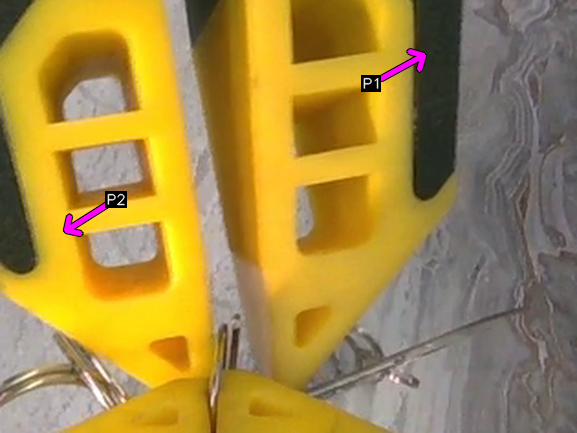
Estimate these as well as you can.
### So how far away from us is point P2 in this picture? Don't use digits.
three inches

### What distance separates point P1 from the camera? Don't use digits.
three inches

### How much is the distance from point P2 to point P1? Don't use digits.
two inches

